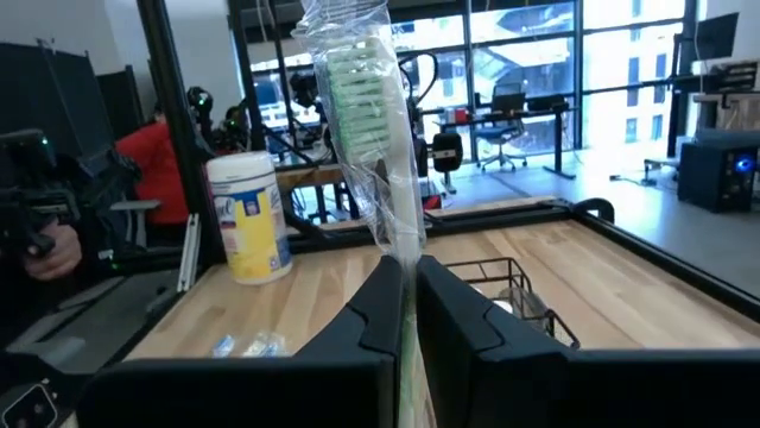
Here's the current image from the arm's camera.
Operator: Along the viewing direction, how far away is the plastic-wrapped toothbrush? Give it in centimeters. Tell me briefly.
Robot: Maybe 11.0 cm.
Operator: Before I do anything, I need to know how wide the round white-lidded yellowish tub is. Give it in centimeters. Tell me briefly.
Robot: Probably around 10.1 cm.
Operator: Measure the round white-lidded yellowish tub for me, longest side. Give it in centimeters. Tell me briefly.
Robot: Roughly 21.2 cm at its longest.
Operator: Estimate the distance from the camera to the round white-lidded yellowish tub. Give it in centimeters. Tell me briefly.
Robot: Looks like 61.4 cm.
